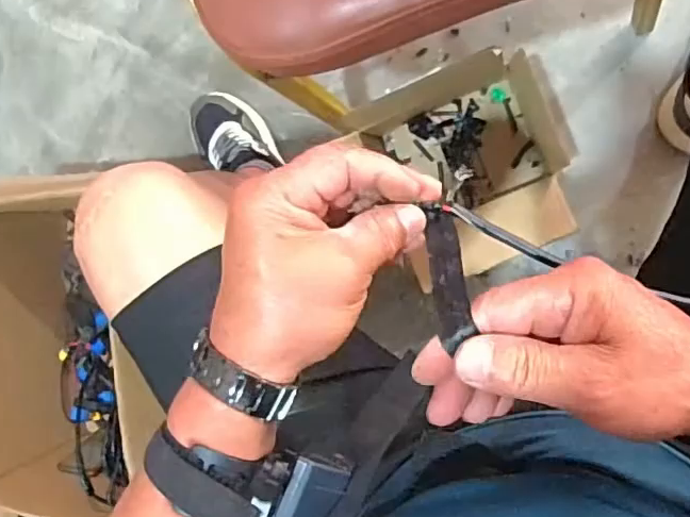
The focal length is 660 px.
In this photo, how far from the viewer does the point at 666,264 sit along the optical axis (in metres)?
0.430

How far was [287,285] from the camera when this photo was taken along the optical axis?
0.929 feet

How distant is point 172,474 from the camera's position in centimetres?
28.9

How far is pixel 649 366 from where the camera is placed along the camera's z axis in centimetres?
23.9
